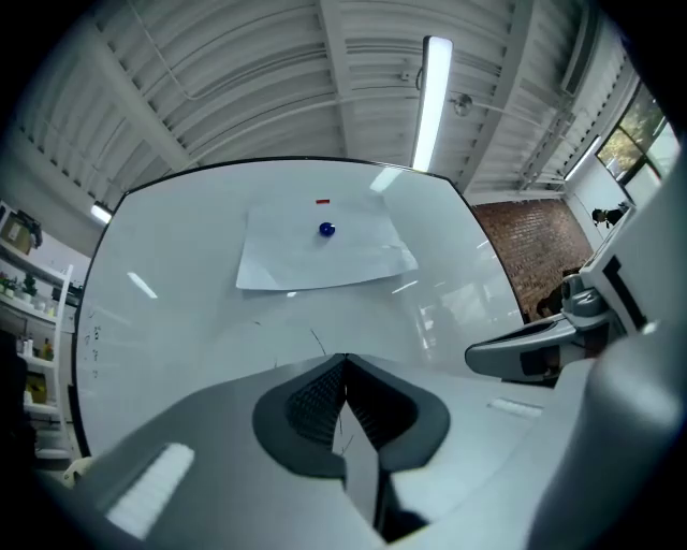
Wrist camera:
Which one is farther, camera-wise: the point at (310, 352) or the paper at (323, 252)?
The paper at (323, 252).
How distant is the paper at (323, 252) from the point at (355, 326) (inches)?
5 inches.
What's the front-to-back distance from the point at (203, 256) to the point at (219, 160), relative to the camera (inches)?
35 inches.
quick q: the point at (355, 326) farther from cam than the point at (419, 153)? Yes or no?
No.
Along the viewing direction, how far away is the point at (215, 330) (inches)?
7 inches.
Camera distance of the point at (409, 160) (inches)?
60 inches.
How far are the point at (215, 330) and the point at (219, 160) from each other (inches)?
70 inches.
